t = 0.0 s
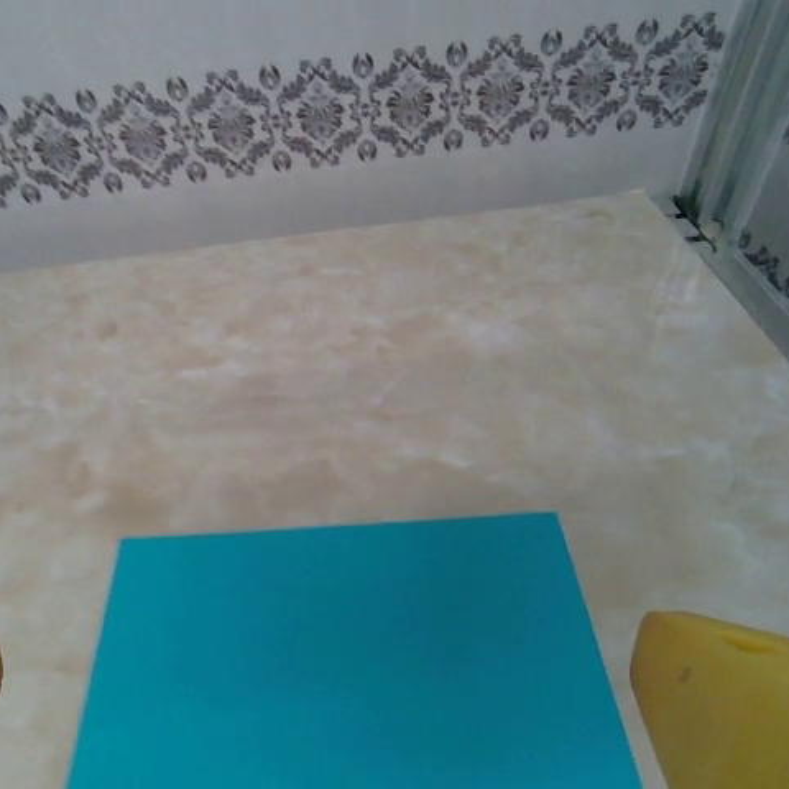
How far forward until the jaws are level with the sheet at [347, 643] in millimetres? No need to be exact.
Approximately 117 millimeters.
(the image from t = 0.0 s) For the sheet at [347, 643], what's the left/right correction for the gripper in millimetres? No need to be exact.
13 millimeters right.
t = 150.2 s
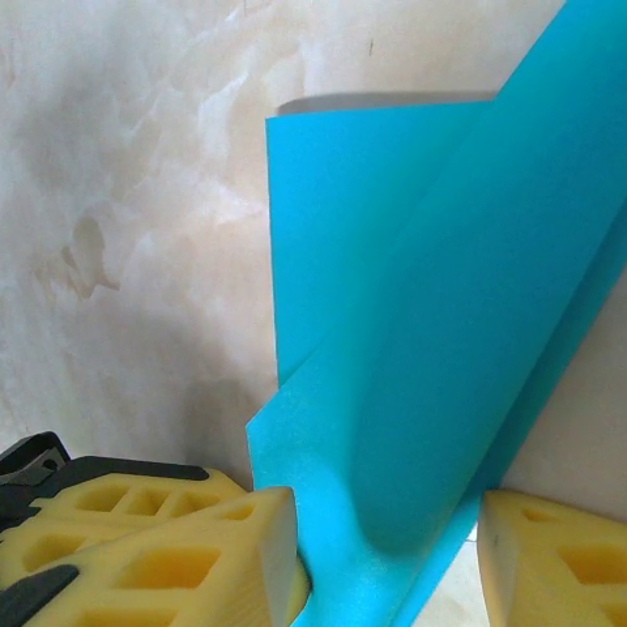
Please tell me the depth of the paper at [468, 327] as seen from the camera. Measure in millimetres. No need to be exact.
Approximately 78 millimeters.
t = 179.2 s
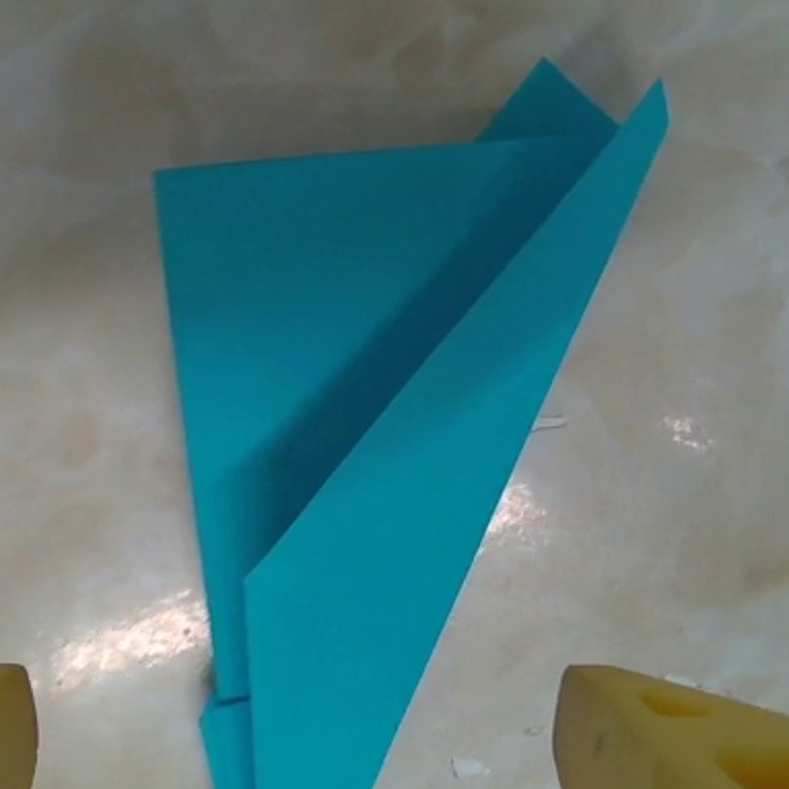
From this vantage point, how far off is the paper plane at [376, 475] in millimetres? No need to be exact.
Approximately 138 millimeters.
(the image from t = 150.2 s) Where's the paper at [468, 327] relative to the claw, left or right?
Right.
